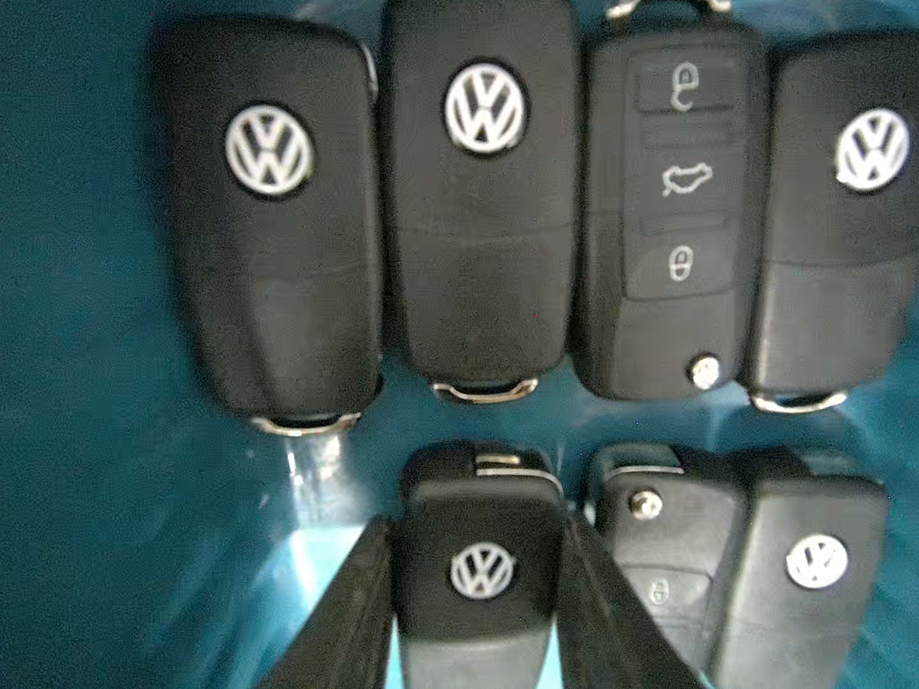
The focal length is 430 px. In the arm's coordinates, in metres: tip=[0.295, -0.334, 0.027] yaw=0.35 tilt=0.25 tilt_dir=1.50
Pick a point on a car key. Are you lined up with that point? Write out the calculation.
Car key: at (482, 623)
Going straight down, the gripper lands at: (467, 539)
Offset right in the picture ≈ 0.001 m
Offset up in the picture ≈ -0.008 m
Picture right, in the arm's axes = (cos(yaw), sin(yaw)) = (cos(0.35), sin(0.35)) = (0.939, 0.343)
Picture up, in the arm's axes = (-sin(yaw), cos(yaw)) = (-0.343, 0.939)
Move = offset right · picture right + offset up · picture up = 0.001 · (0.939, 0.343) + (-0.008) · (-0.343, 0.939) = (0.004, -0.007) m
Goal = tip + move = (0.295, -0.334) + (0.004, -0.007) = (0.299, -0.341) m
Length of the move = √(0.004² + (-0.007)²) = 0.008 m
Lined up (within 0.02 m)? 0.008 < 0.02, so yes
